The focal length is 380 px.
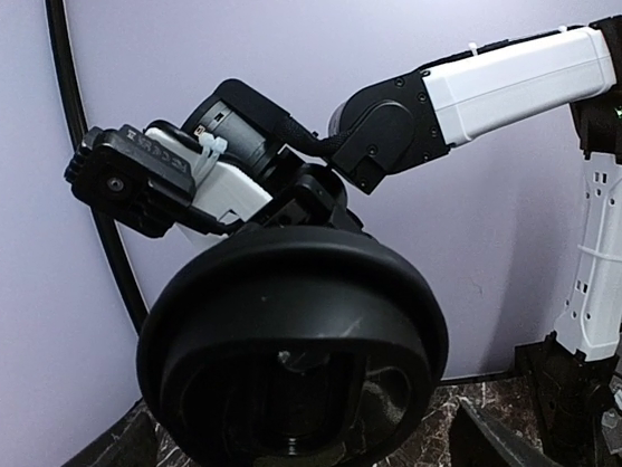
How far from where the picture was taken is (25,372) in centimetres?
48.3

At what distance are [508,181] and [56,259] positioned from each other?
770 millimetres

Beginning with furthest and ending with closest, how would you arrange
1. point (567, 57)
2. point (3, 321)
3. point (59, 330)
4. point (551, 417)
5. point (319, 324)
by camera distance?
1. point (59, 330)
2. point (3, 321)
3. point (551, 417)
4. point (567, 57)
5. point (319, 324)

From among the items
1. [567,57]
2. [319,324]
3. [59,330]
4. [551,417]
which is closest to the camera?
[319,324]

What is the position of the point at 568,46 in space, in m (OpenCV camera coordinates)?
(0.192, -0.137, 0.216)

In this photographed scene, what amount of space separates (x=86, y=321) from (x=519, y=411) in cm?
75.0

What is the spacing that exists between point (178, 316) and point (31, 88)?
757mm

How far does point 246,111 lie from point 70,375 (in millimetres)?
623

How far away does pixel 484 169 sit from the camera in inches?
20.05

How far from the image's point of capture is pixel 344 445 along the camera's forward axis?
0.304 ft

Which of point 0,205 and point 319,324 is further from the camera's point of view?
point 0,205

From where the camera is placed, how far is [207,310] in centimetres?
8.2

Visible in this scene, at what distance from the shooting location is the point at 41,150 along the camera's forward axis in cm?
58.7

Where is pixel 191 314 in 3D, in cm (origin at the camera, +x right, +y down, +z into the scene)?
(-2.8, 1.9, 8.5)

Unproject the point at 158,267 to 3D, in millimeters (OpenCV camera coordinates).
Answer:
(-310, 69, 734)

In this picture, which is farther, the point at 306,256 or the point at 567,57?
the point at 567,57

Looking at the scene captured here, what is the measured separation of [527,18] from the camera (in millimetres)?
432

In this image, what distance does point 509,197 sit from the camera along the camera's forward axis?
510 mm

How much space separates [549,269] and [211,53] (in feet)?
2.117

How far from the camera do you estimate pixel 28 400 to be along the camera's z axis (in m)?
0.474

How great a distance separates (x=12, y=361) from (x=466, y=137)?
68.6 centimetres

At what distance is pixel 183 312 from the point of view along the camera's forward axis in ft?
0.284

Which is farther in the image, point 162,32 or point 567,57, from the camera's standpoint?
point 162,32
